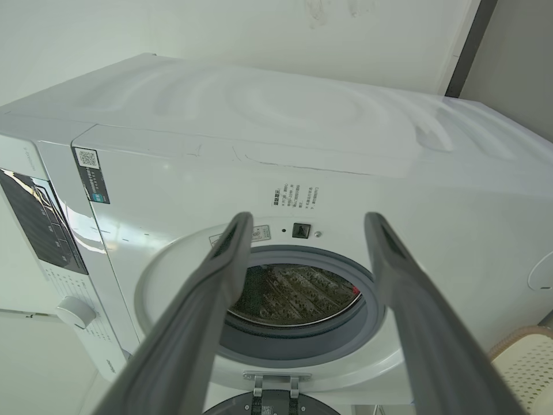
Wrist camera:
- Which one is closer up, the point at (423, 214) or the point at (8, 373)?
= point at (423, 214)
- farther from camera: the point at (484, 144) than the point at (156, 78)? Reply YES or NO.
= NO
- How far from the camera would you say the point at (541, 318) is? [centimetres] Just the number.
= 44.5
- Distance of the point at (311, 260) from camera < 30 centimetres? Reply YES or NO.
= NO
